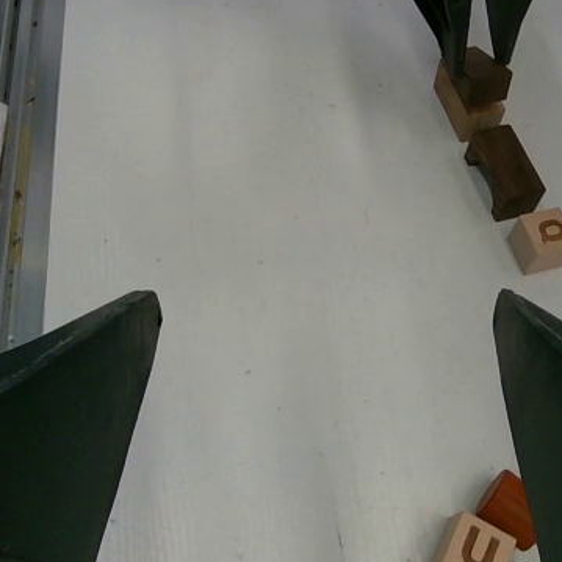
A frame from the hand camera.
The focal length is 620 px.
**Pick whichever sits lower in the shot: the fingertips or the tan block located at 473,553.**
In the shot, the tan block located at 473,553 appears lower than the fingertips.

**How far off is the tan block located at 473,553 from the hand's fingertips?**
It measures 209 mm.

